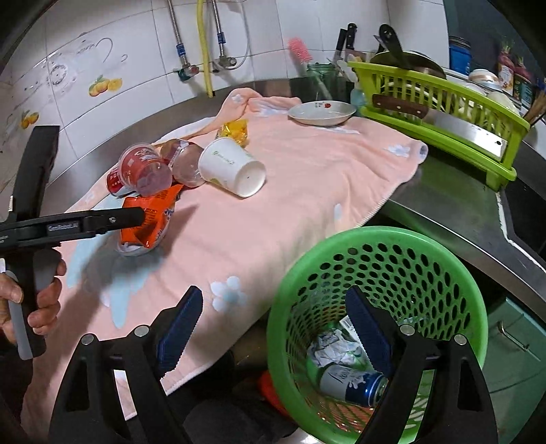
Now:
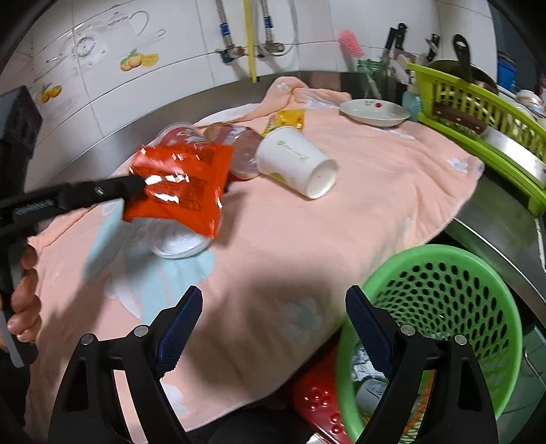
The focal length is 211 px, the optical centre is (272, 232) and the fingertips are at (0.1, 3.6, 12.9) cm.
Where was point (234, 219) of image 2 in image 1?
[183, 222]
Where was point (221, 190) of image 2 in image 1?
[174, 199]
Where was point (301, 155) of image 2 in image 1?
[230, 160]
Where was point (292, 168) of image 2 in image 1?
[223, 173]
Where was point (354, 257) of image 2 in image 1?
[276, 244]
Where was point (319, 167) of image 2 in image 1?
[245, 169]
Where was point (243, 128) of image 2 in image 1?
[187, 144]
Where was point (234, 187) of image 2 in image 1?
[185, 195]
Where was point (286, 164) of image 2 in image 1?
[219, 170]
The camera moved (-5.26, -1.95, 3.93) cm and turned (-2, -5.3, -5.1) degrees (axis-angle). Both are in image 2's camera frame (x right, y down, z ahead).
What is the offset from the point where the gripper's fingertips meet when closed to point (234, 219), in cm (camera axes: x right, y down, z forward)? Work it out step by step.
Match in image 1: (183, 222)
Lens distortion: too large to triangulate
Depth: about 23.8 cm
Right of the camera = (x - centre x) * depth / focal length = (234 - 272) * 23.8 / 211 = -4.3 cm
Down from the camera = (y - centre y) * depth / focal length = (219 - 232) * 23.8 / 211 = -1.5 cm
From the fingertips = (right, down, depth) - fingertips = (-4.3, -1.5, 23.8) - (0.1, 3.6, 12.9) = (-4.4, -5.1, 10.9) cm
Would the fingertips close on that exact spot? no
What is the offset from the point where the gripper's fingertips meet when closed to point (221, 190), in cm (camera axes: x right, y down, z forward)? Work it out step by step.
Match in image 1: (174, 199)
Lens distortion: too large to triangulate
Depth: about 17.0 cm
Right of the camera = (x - centre x) * depth / focal length = (221 - 272) * 17.0 / 211 = -4.1 cm
Down from the camera = (y - centre y) * depth / focal length = (190 - 232) * 17.0 / 211 = -3.4 cm
From the fingertips = (right, down, depth) - fingertips = (-4.1, -3.4, 17.0) - (0.1, 3.6, 12.9) = (-4.2, -7.0, 4.1) cm
Would the fingertips close on that exact spot? no
